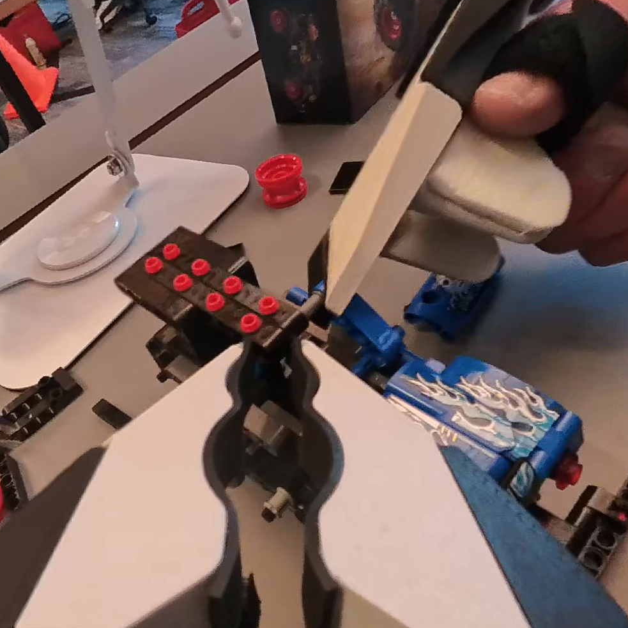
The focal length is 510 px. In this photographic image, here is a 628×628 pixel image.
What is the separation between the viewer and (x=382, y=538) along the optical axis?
0.073m

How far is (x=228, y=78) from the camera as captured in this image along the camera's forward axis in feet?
1.787

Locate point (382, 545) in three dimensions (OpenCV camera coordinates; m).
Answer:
(0.010, 0.034, 0.072)

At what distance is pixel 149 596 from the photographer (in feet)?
0.200

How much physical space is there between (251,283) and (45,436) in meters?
0.169

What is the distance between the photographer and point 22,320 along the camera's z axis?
324 millimetres

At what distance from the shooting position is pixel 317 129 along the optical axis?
424mm

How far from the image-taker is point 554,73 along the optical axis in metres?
0.158

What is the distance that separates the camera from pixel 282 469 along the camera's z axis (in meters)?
0.148

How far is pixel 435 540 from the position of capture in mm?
73

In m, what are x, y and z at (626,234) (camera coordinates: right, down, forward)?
(0.111, -0.026, 0.203)

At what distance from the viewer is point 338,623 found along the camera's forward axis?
0.211ft

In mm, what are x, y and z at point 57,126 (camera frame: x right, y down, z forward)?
(-277, -193, 569)
